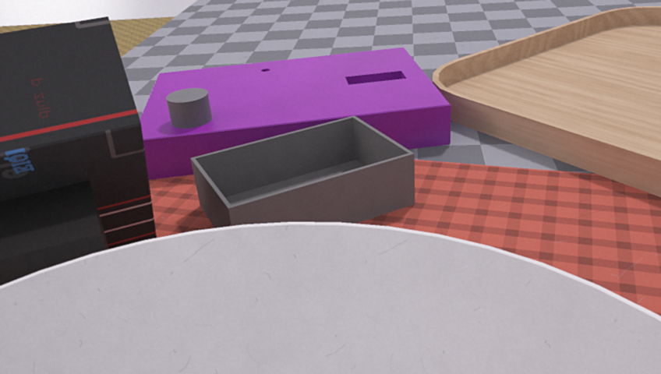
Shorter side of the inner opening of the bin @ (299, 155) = 47 millimetres
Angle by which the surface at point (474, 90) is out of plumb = 90°
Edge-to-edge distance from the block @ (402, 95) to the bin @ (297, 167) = 6 millimetres
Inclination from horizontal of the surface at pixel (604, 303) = 89°
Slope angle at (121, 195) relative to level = 51°
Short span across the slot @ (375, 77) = 14 millimetres
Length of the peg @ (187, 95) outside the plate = 13 millimetres
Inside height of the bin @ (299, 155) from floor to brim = 22 millimetres
